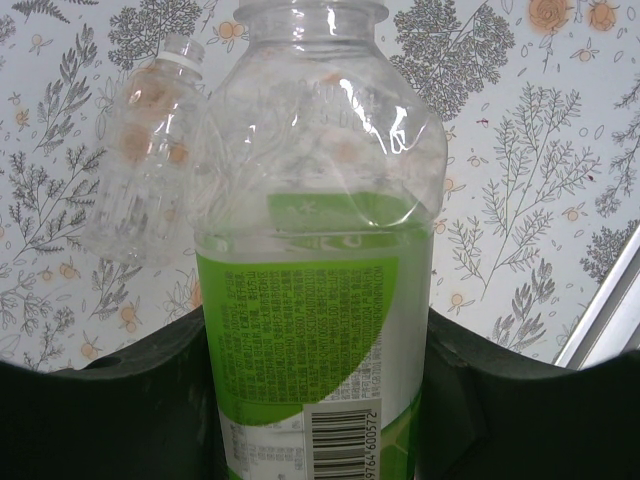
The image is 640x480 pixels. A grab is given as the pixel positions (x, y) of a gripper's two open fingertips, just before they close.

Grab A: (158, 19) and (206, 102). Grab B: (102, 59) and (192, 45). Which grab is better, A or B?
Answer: A

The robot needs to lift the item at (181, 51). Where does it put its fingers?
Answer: [[176, 82], [181, 28]]

